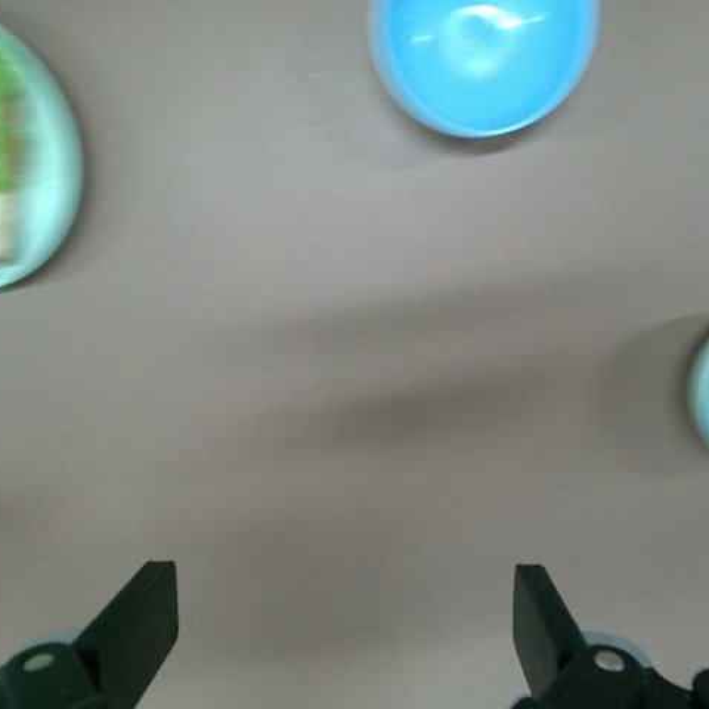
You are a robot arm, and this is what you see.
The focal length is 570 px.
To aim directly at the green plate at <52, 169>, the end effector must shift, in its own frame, up.
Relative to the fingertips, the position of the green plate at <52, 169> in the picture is higher.
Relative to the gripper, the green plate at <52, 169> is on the left.
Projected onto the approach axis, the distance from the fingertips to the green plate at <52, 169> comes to 0.269 m.
